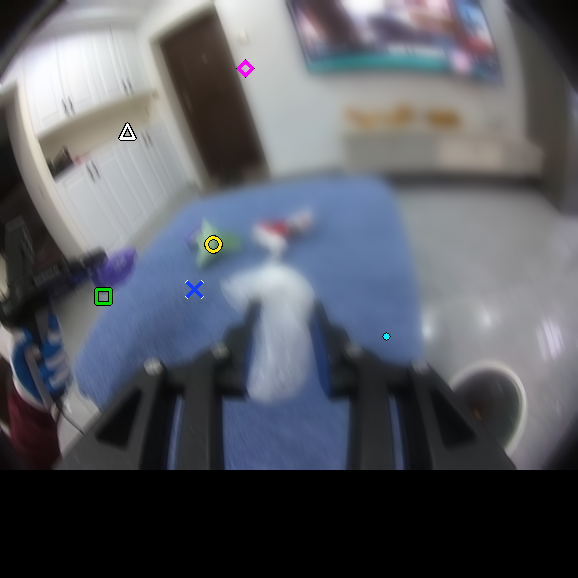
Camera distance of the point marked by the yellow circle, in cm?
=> ~37 cm
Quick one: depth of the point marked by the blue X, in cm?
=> ~35 cm
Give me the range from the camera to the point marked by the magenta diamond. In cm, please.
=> ~117 cm
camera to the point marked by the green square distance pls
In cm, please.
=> ~124 cm
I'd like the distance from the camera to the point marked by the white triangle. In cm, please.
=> ~163 cm
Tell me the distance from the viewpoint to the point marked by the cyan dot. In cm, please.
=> ~21 cm
